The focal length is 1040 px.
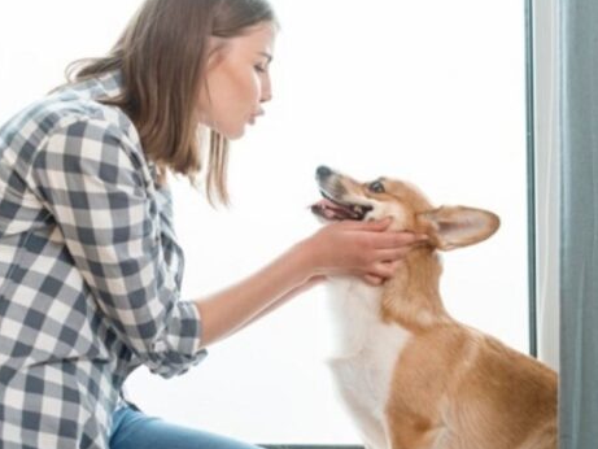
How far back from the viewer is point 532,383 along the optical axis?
1550 mm

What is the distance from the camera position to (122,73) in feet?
4.82

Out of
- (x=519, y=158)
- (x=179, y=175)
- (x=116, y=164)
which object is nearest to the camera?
(x=116, y=164)

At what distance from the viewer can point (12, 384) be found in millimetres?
1320

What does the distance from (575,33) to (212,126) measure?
532mm

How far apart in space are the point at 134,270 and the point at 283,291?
276mm

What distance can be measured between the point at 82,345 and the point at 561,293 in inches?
26.0

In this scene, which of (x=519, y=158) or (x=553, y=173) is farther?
(x=519, y=158)

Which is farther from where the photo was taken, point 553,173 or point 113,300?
point 553,173

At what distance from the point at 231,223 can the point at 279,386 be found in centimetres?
34

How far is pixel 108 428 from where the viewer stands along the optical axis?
1.43 m

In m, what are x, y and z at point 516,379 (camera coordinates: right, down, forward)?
(0.32, 0.23, 1.54)

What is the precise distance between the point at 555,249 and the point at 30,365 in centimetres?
97

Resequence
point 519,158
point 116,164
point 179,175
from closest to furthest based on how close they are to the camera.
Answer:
point 116,164, point 179,175, point 519,158

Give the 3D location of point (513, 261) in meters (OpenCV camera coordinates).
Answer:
(0.41, 0.07, 2.01)

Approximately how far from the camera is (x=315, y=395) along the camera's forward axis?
208 centimetres

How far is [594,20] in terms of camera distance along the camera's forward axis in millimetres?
1424

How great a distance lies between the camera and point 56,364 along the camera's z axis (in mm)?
1349

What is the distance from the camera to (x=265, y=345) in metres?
2.08

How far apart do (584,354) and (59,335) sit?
2.31 feet

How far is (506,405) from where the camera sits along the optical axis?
5.00 feet

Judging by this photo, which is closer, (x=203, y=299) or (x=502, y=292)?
(x=203, y=299)

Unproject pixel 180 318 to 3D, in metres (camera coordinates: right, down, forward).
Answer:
(-0.16, 0.13, 1.44)
